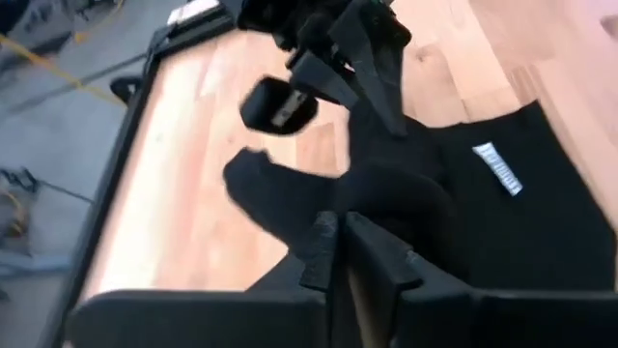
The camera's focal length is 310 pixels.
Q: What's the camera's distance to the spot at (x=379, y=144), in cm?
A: 18.5 centimetres
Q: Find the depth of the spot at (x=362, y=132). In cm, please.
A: 19.3 centimetres
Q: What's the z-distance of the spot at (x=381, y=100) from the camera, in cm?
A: 19.1 centimetres
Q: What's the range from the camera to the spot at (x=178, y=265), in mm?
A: 375 millimetres
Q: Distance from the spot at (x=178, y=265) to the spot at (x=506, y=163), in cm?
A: 37.0 centimetres
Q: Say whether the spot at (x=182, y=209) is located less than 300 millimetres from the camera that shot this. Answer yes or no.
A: no
